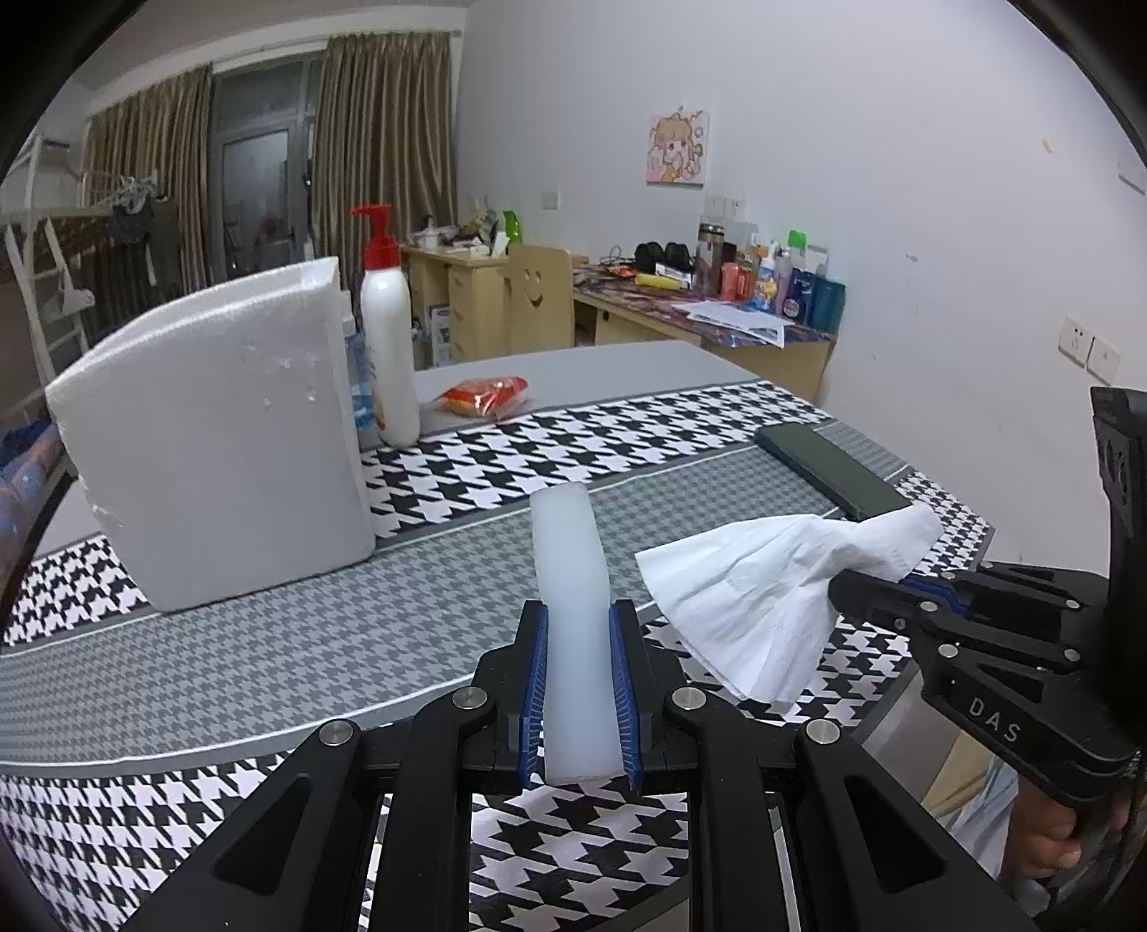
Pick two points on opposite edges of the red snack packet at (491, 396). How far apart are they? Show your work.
Physical span ≈ 7.8 cm
Opposite edges: (439, 401), (522, 394)
Span in pixels = sqrt((522 - 439)^2 + (401 - 394)^2) = 83 px
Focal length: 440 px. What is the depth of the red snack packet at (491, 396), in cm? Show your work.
Depth = focal length * physical span / span in pixels = 440 * 7.8 / 83 = 41.3 cm
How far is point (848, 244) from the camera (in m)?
0.85
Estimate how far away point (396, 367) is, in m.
0.31
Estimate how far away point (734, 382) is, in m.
0.53
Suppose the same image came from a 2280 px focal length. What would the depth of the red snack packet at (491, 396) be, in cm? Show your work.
Depth = focal length * physical span / span in pixels = 2280 * 7.8 / 83 = 214.3 cm
